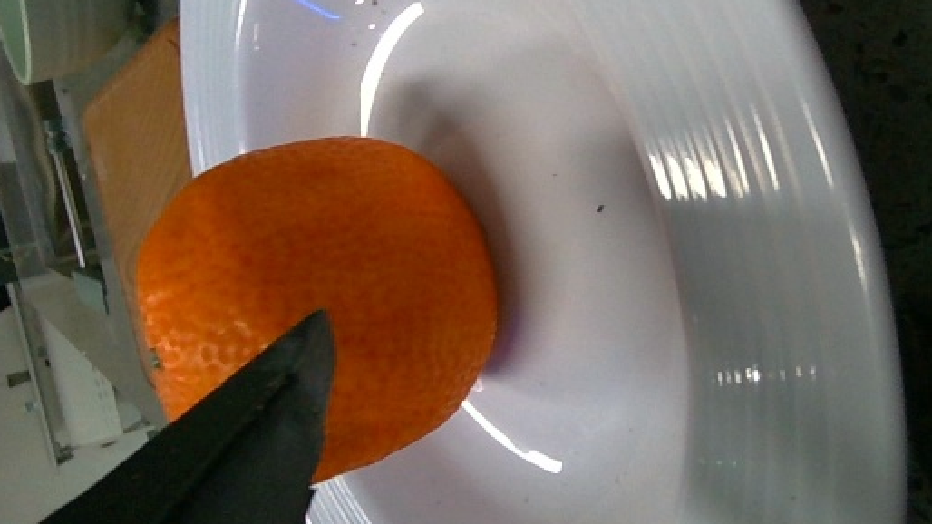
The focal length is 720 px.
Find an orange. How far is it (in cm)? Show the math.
Location: (350, 227)
Endpoints: (147, 343), (492, 274)
Span in pixels = √((492 - 147)² + (343 - 274)²) = 352 px
Physical span ≈ 6.7 cm
Distance from the camera = focal length · physical span / span in pixels = 720 · 6.7 / 352 = 13.7 cm
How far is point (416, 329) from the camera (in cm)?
13.7
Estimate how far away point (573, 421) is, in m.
0.151
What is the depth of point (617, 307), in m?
0.135
